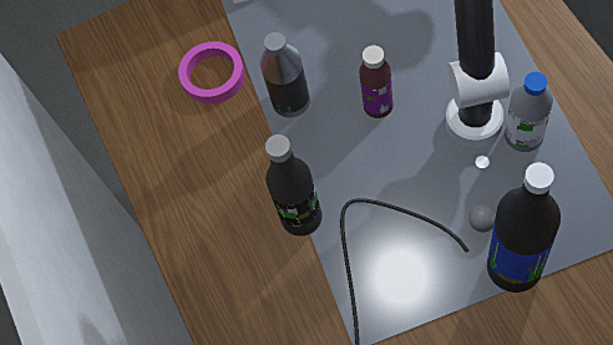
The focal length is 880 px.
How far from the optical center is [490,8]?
108.9 cm

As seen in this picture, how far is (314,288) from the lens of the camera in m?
1.232

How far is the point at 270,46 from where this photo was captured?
1208 mm

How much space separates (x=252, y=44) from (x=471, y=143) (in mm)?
394

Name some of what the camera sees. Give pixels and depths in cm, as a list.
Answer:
- ball (482, 217): 120.1 cm
- bottle (375, 82): 123.7 cm

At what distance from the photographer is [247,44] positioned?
141.6cm

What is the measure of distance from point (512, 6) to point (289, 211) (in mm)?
519

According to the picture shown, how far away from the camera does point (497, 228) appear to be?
105.1cm

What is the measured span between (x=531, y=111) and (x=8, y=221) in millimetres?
674

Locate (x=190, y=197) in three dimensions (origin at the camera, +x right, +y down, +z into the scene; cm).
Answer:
(-17.3, 3.7, 131.6)

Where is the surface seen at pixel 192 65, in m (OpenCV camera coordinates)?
(-0.181, -0.171, 1.405)

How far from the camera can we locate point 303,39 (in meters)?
1.407

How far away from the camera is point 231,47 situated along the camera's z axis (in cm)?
139.1

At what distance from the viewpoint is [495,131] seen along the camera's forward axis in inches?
49.64
